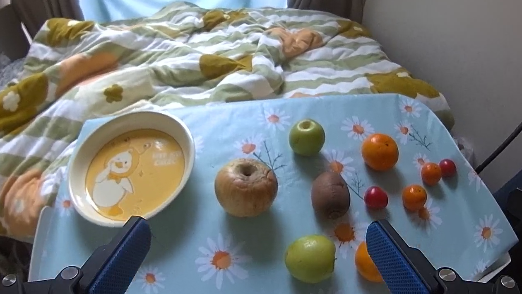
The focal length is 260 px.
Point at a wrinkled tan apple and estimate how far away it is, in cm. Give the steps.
Pixel: (246, 185)
Edges: (214, 187), (277, 187)
Apparent span = 277 - 214 = 63 px
Actual span ≈ 7.0 cm
Depth = focal length × actual span / apparent span = 260 × 7.0 / 63 = 28.9 cm
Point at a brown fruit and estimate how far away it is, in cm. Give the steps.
Pixel: (331, 200)
Edges: (311, 195), (350, 195)
Apparent span = 350 - 311 = 39 px
Actual span ≈ 4.8 cm
Depth = focal length × actual span / apparent span = 260 × 4.8 / 39 = 32.0 cm
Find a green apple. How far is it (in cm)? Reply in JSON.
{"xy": [308, 256], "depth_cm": 23.0}
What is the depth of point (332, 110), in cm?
44.7
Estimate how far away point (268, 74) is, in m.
0.720
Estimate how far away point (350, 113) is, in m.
0.445
